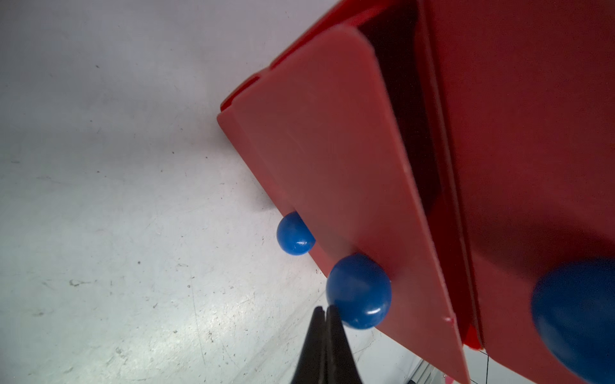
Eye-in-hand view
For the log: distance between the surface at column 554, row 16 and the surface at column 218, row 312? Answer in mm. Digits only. 214
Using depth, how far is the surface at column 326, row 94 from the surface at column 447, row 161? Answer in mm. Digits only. 44
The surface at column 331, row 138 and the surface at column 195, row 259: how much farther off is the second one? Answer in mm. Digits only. 86
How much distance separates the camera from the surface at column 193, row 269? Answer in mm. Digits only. 156
